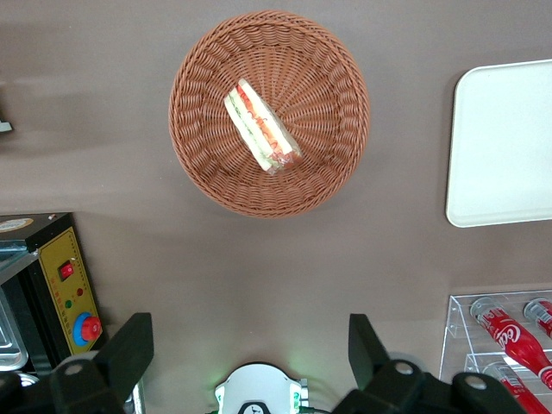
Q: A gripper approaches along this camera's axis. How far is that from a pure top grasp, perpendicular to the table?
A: 20°
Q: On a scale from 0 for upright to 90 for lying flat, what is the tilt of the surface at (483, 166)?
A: 90°
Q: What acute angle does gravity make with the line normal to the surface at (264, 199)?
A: 55°
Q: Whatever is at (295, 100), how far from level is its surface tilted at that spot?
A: 3°
